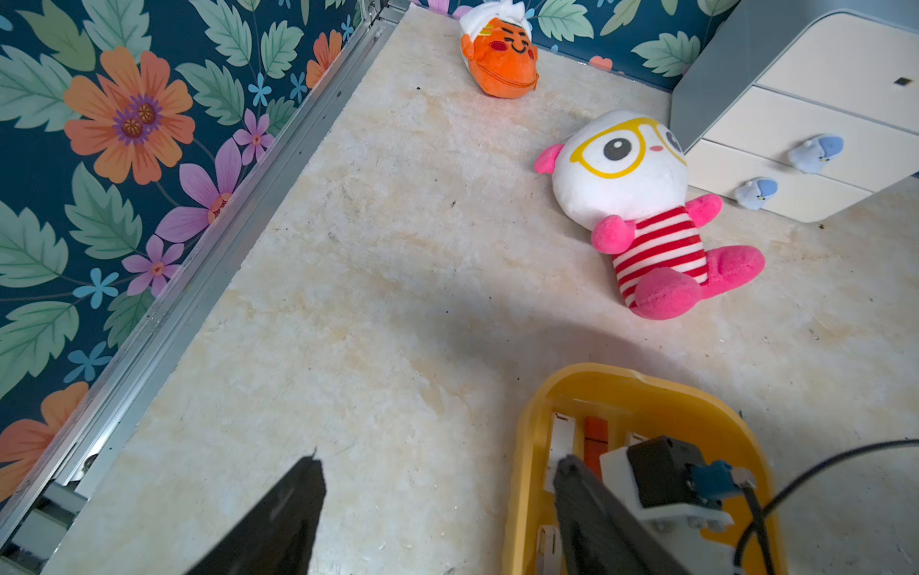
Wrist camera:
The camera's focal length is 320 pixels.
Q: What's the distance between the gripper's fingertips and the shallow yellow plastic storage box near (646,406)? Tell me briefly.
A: About 235 mm from the shallow yellow plastic storage box near (646,406).
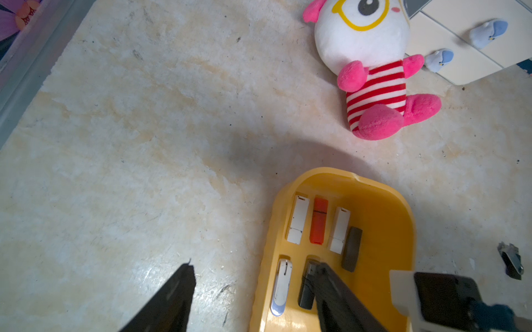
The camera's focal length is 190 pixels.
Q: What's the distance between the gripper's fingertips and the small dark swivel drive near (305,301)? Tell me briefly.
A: About 180 mm from the small dark swivel drive near (305,301).
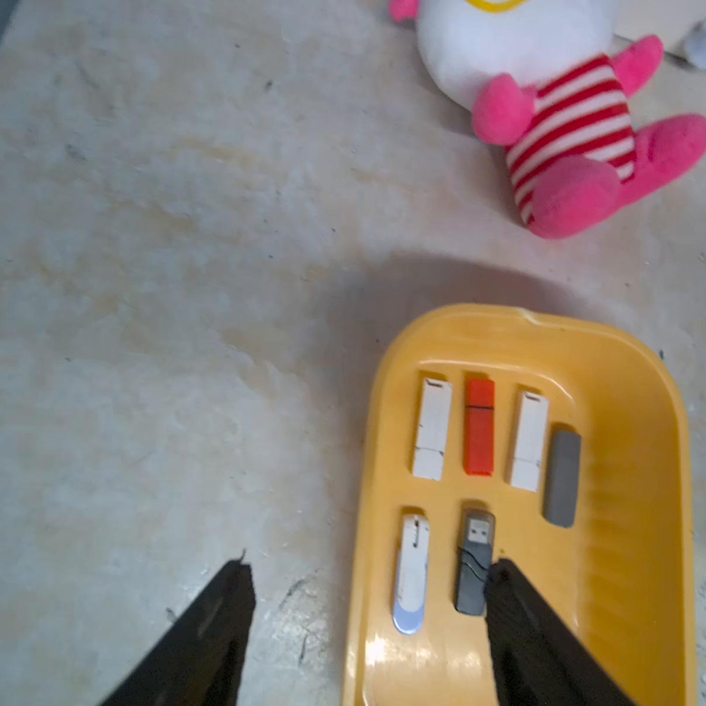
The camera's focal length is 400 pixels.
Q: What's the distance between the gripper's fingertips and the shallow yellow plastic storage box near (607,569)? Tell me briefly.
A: About 201 mm from the shallow yellow plastic storage box near (607,569).
